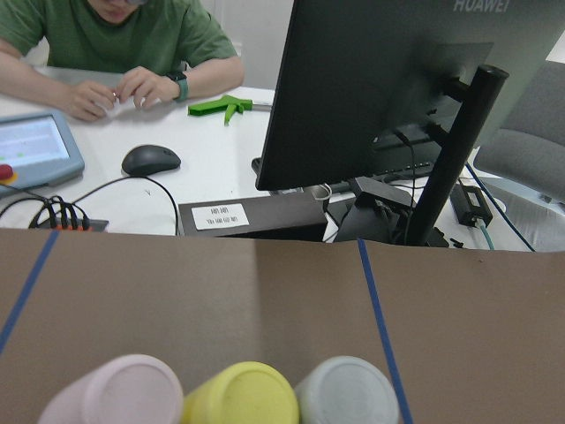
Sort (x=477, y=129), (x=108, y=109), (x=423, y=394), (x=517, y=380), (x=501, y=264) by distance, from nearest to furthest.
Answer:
(x=423, y=394)
(x=517, y=380)
(x=477, y=129)
(x=501, y=264)
(x=108, y=109)

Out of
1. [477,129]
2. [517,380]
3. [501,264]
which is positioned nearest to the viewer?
[517,380]

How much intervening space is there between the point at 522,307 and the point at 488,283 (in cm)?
4.8

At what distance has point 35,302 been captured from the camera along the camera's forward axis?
0.434 metres

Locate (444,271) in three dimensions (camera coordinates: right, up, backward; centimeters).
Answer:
(22.1, -8.4, -56.0)

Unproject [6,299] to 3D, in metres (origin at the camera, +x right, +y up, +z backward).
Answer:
(-0.294, -0.094, -0.432)

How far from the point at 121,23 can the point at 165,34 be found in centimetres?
11.0

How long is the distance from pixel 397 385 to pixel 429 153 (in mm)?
416

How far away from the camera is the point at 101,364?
396mm

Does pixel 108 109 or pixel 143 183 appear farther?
pixel 108 109

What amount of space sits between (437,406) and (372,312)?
0.120 meters

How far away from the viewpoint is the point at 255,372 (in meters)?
0.247

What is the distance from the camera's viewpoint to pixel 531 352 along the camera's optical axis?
48.2 centimetres

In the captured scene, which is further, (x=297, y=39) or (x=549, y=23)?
(x=549, y=23)

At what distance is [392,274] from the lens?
1.777 ft

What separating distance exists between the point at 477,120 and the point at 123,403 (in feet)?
1.715

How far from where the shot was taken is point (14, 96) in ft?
2.975

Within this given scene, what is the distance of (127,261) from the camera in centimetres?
49.3

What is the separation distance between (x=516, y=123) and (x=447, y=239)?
93.0cm

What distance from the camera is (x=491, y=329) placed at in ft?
1.637

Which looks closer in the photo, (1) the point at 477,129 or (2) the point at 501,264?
(1) the point at 477,129

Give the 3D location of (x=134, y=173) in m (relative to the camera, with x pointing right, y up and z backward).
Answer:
(-0.281, 0.070, -0.770)

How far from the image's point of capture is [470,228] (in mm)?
806
